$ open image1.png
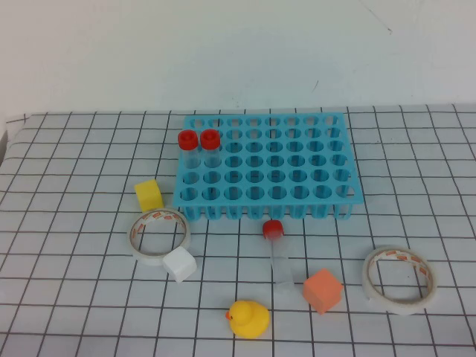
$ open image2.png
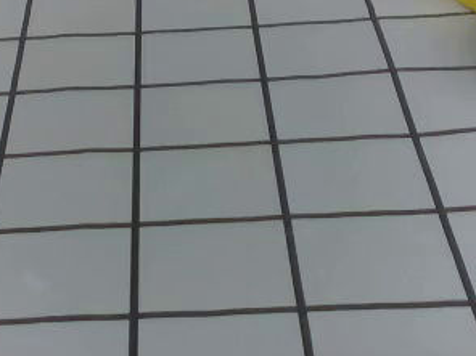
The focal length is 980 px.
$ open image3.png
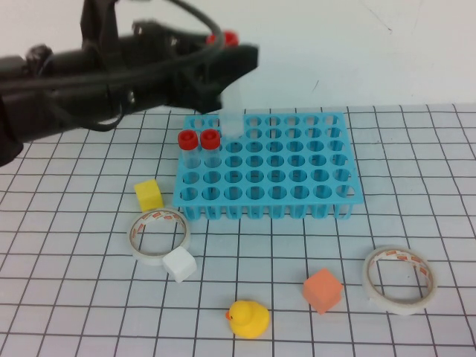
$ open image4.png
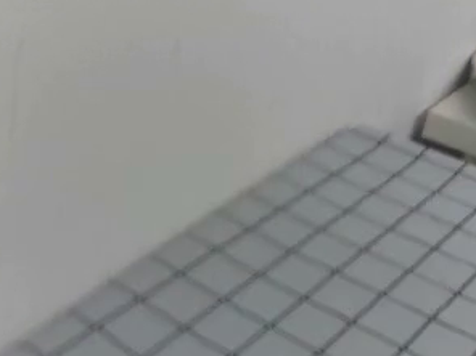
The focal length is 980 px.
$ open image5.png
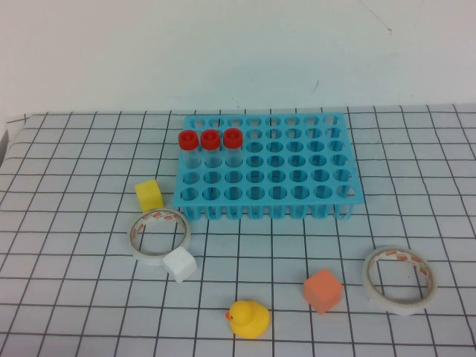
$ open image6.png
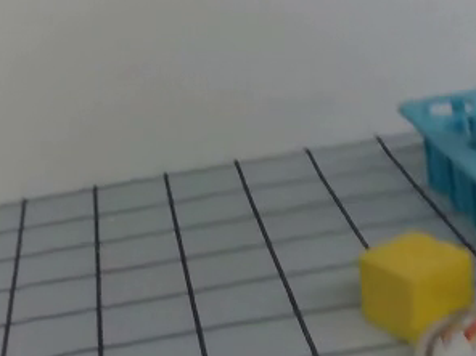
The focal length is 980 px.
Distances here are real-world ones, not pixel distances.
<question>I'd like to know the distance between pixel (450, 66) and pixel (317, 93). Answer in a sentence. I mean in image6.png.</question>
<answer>The distance of pixel (450, 66) from pixel (317, 93) is about 9.3 cm.</answer>
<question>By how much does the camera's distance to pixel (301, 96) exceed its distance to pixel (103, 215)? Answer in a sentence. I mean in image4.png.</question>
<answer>How much farther pixel (301, 96) is than pixel (103, 215) from the camera: 17.7 cm.</answer>
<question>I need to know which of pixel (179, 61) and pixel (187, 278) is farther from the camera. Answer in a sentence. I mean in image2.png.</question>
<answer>Of pixel (179, 61) and pixel (187, 278), the more distant from the viewpoint is pixel (179, 61).</answer>
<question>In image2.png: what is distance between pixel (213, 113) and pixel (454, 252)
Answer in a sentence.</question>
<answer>distance from pixel (213, 113) to pixel (454, 252) is roughly 11.2 cm</answer>
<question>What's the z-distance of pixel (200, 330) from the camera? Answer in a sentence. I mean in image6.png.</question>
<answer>The distance between the lens and pixel (200, 330) is 50.6 cm.</answer>
